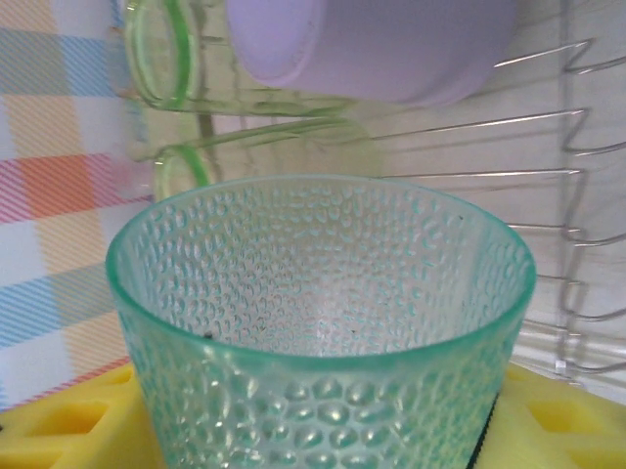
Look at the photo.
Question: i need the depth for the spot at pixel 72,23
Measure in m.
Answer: Approx. 0.577 metres.

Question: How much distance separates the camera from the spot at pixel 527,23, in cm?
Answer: Approx. 22.0 centimetres.

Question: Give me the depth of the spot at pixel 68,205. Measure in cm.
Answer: Approx. 58.7 centimetres.

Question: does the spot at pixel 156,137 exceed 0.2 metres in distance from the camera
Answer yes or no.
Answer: Yes.

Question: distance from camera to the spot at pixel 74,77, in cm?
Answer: Approx. 58.2 centimetres.

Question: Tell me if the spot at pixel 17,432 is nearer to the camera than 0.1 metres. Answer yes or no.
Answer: Yes.

